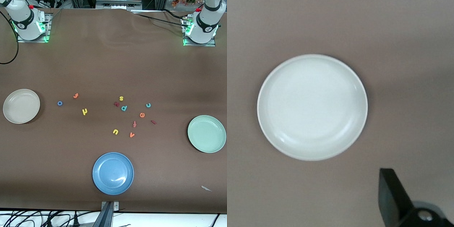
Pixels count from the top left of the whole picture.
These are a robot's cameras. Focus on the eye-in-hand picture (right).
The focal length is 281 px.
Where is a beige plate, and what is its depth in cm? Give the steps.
Position in the image: (312, 106)
Edge pixels: (257, 107), (368, 107)
Apparent span = 368 − 257 = 111 px
Actual span ≈ 20.0 cm
Distance = focal length × actual span / apparent span = 281 × 20.0 / 111 = 50.6 cm
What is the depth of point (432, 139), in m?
0.550
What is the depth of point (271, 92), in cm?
50.6
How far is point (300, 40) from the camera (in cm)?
49.7
